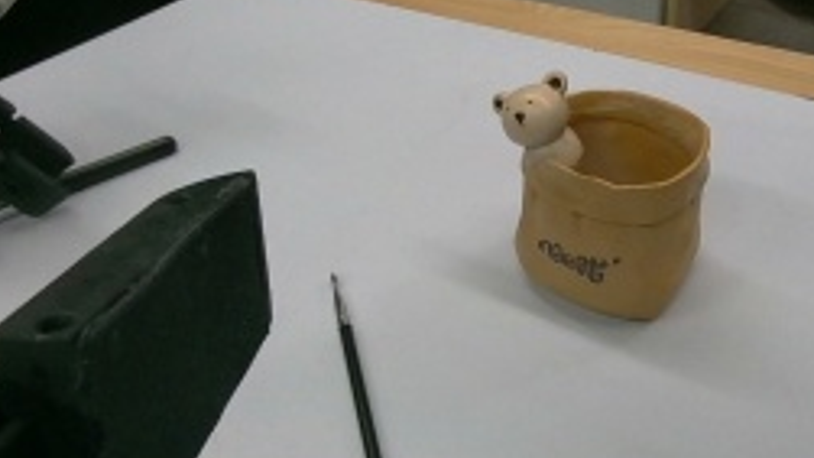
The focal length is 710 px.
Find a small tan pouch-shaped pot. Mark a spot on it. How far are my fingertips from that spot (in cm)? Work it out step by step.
Where the fingertips would meet: pixel (569, 196), depth ≈ 11.2 cm
Small tan pouch-shaped pot: pixel (608, 232), depth ≈ 28.1 cm
Forward = object depth - fingertip depth = 28.1 - 11.2 = 16.9 cm
Right of the fingertips ≈ 2.9 cm
Down from the fingertips ≈ 2.4 cm
Distance = √(forward² + right² + down²) = √(16.9² + 2.9² + 2.4²) = 17.3 cm
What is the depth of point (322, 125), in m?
0.464
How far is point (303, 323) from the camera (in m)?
0.324
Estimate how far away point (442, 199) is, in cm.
39.1
